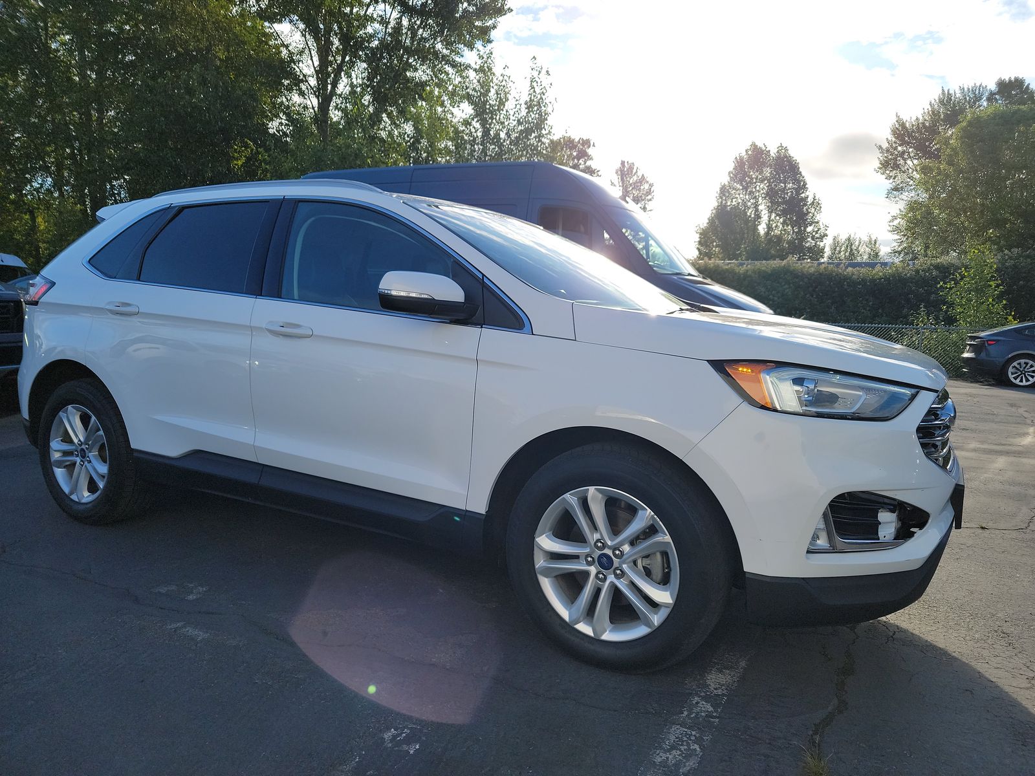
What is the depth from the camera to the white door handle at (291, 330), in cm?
285.3
